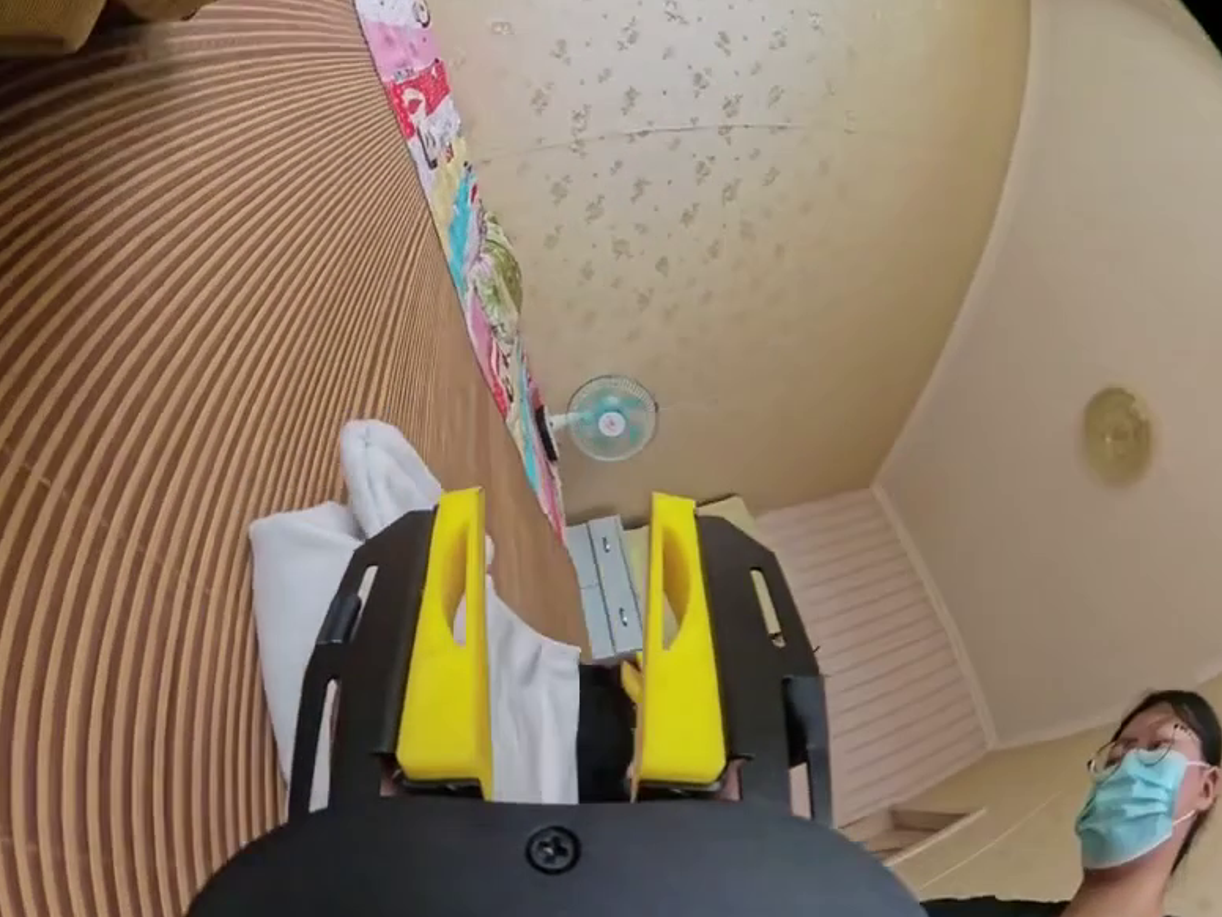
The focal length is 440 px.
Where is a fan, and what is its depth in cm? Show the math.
Pixel: (611, 418)
Edge pixels: (580, 450), (643, 386)
Size in the image = sqrt((643 - 580)^2 + (450 - 386)^2) = 90 px
Real size: about 39.6 cm
Distance from the camera = focal length * real size / size in the image = 440 * 39.6 / 90 = 193.6 cm
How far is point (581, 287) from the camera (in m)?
1.702
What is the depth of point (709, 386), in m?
2.304
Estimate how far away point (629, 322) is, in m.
1.892
